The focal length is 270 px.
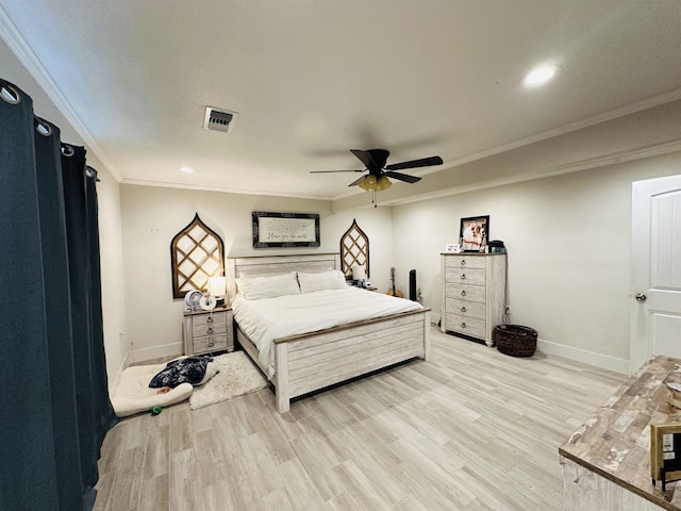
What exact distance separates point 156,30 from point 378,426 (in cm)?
287

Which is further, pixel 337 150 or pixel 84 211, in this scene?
pixel 337 150

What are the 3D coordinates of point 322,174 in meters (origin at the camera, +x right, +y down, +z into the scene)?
(-0.23, -1.08, 3.59)

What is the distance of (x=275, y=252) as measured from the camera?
15.7ft

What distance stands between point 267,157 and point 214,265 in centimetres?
217

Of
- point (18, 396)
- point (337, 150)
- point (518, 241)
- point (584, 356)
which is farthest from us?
point (518, 241)

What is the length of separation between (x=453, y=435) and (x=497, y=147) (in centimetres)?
265

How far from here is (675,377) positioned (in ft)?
4.69

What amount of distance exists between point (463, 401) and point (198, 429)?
7.80 feet

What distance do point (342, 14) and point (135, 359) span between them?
445 centimetres

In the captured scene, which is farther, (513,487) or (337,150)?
(337,150)

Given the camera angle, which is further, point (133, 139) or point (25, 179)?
point (133, 139)

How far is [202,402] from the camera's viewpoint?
2.63 m

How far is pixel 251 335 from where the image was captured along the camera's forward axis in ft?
10.0

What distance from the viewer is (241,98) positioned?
1.76 meters

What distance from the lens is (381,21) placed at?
1166mm

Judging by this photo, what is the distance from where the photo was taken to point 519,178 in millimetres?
2711

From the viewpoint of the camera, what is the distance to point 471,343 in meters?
4.06

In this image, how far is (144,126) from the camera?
2135 mm

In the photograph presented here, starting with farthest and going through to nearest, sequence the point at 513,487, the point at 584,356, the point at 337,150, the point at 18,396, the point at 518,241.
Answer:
1. the point at 518,241
2. the point at 584,356
3. the point at 337,150
4. the point at 513,487
5. the point at 18,396

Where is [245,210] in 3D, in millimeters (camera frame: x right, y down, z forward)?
(-1576, -748, 4484)

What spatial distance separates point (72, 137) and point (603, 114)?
3949 millimetres

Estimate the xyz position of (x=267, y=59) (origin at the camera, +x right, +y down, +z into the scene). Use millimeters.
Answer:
(-373, -1005, 1387)
